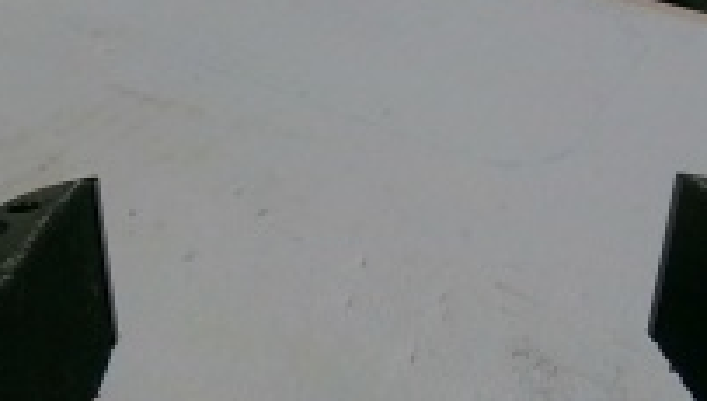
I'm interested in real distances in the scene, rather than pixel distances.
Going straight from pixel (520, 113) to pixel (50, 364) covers 27.0 cm.
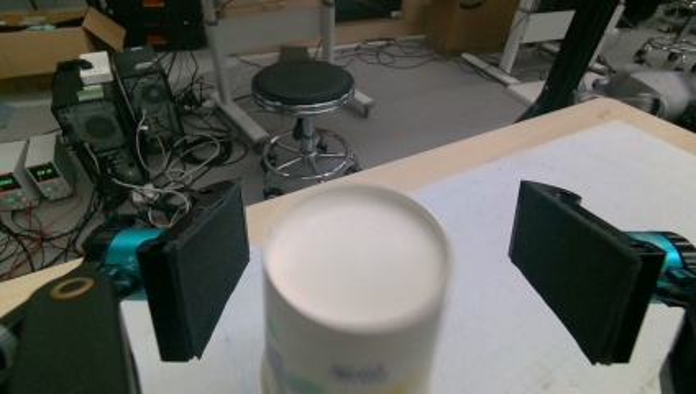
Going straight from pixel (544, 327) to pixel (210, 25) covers 158.4 cm.
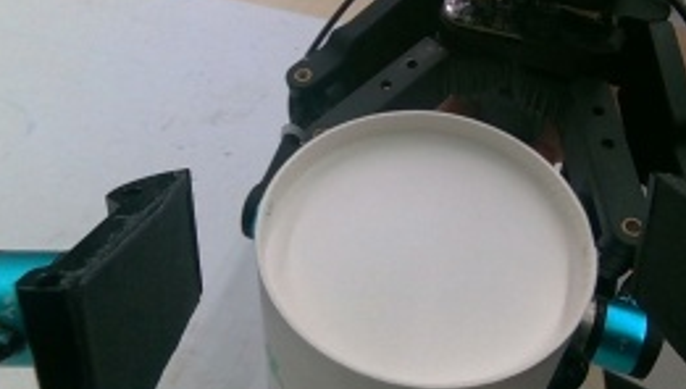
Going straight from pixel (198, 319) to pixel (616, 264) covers 17.3 cm.
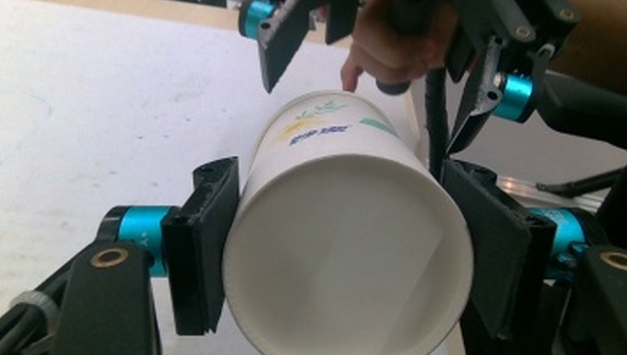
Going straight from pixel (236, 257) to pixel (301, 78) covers 34.5 cm.
